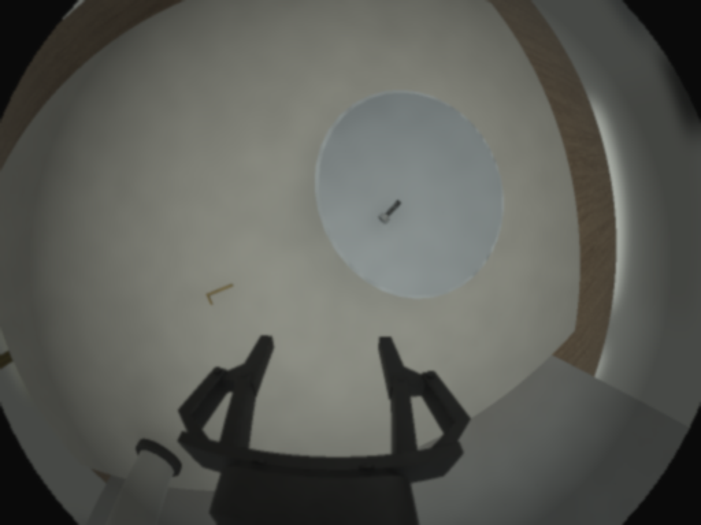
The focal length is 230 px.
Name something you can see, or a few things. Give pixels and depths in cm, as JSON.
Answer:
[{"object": "hex key", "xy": [218, 291], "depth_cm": 20.7}, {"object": "bolt", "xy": [389, 212], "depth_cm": 22.2}]

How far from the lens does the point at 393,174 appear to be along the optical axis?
0.23 metres

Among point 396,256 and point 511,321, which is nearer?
point 396,256

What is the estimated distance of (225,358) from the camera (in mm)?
219

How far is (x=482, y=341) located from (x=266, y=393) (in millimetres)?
298

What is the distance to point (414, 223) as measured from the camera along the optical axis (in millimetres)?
238

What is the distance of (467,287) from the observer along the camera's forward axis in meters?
0.27

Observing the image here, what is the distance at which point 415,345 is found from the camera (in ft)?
0.86

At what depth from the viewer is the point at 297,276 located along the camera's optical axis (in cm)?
22.5

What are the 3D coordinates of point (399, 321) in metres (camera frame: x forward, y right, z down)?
(0.254, 0.055, 0.067)

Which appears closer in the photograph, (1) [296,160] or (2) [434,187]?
(1) [296,160]

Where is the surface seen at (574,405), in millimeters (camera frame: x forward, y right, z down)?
(285, 511, 327)

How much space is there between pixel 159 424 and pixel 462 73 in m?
0.68

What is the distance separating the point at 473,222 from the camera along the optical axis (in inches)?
8.88

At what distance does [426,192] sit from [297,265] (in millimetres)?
155

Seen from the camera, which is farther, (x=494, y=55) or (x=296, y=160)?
(x=494, y=55)

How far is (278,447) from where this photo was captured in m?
0.25

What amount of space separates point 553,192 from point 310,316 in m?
0.45
